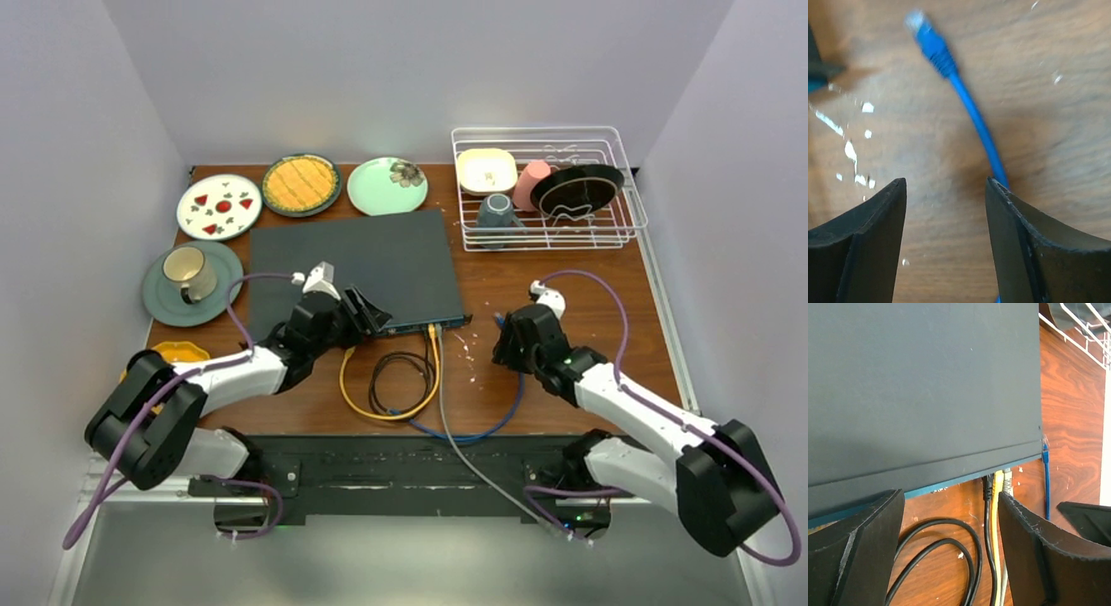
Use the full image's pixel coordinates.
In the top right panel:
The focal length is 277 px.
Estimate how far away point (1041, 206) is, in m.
0.169
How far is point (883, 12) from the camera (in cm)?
17.3
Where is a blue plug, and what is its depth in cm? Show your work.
Position in the image: (928, 39)
Edges: (921, 50), (943, 37)
Apparent size = √((943 - 921)² + (50 - 37)²) = 26 px
True size ≈ 1.5 cm
Depth = focal length × true size / apparent size = 277 × 1.5 / 26 = 16.0 cm
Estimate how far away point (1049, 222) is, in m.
0.084
